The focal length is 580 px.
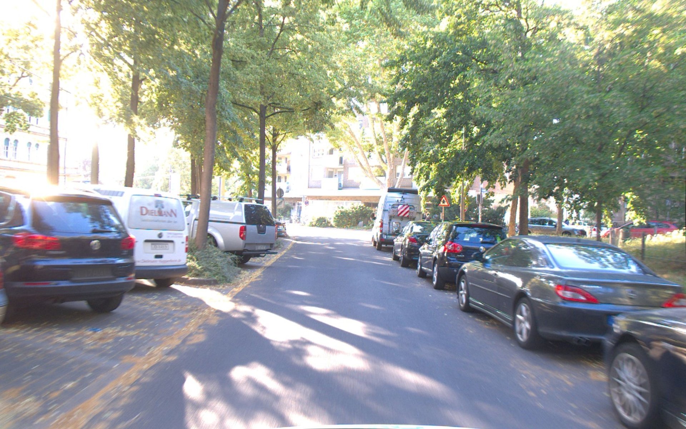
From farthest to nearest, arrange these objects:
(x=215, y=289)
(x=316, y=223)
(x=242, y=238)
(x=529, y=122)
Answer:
(x=316, y=223) → (x=242, y=238) → (x=529, y=122) → (x=215, y=289)

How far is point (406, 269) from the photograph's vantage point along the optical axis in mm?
16865

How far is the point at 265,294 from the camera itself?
11.0m

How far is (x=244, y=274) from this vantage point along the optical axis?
574 inches

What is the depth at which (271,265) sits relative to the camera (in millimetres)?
16968

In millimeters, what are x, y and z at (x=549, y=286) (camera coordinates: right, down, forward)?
(2301, 827, 6600)

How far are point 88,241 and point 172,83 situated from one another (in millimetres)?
13329

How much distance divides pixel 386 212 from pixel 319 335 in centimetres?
1907

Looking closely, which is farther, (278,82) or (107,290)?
(278,82)

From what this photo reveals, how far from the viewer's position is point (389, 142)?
178 feet

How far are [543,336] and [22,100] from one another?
108 ft

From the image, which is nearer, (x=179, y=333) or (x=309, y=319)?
(x=179, y=333)

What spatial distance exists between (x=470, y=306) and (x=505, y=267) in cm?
175

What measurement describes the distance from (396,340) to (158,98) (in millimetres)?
18261

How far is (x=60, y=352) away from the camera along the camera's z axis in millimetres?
6036

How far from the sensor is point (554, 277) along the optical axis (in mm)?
6461

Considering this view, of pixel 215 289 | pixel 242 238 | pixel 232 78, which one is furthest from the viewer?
pixel 232 78

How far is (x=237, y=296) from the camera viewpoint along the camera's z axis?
10.5 meters

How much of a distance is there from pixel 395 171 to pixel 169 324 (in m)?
58.0

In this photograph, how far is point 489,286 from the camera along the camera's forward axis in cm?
838

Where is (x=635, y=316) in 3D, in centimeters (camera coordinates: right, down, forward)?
(226, 80, 456)

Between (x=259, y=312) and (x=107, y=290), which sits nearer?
(x=107, y=290)

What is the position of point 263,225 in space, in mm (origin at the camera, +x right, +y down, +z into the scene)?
(-2430, 386, 16426)
